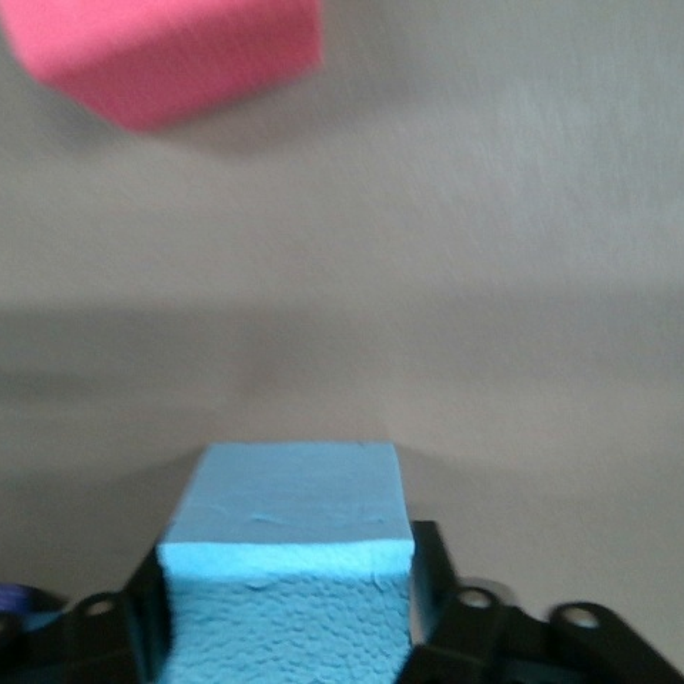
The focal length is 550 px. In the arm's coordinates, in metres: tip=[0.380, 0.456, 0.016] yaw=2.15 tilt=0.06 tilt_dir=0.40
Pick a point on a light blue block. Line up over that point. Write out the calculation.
Light blue block: at (285, 552)
Spot straight below the gripper: (301, 544)
Offset right in the image ≈ -0.001 m
Offset up in the image ≈ 0.020 m
Image right, in the arm's axes = (cos(yaw), sin(yaw)) = (cos(2.15), sin(2.15)) = (-0.547, 0.837)
Image up, in the arm's axes = (-sin(yaw), cos(yaw)) = (-0.837, -0.547)
Move = offset right × image right + offset up × image up = -0.001 × (-0.547, 0.837) + 0.020 × (-0.837, -0.547) = (-0.016, -0.012) m
New position = tip + move = (0.380, 0.456) + (-0.016, -0.012) = (0.364, 0.444) m
Length of the move = √((-0.016)² + (-0.012)²) = 0.02000 m
Already lined up (within 0.02 m)? 0.02000 ≥ 0.02, so no
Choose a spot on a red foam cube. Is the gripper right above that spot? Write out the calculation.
Red foam cube: at (146, 63)
Spot straight below the gripper: (301, 544)
Offset right in the image ≈ -0.028 m
Offset up in the image ≈ 0.125 m
Image right, in the arm's axes = (cos(yaw), sin(yaw)) = (cos(2.15), sin(2.15)) = (-0.547, 0.837)
Image up, in the arm's axes = (-sin(yaw), cos(yaw)) = (-0.837, -0.547)
Move = offset right × image right + offset up × image up = -0.028 × (-0.547, 0.837) + 0.125 × (-0.837, -0.547) = (-0.089, -0.092) m
New position = tip + move = (0.380, 0.456) + (-0.089, -0.092) = (0.291, 0.364) m
Length of the move = √((-0.089)² + (-0.092)²) = 0.128 m
Lined up (within 0.02 m)? 0.128 ≥ 0.02, so no
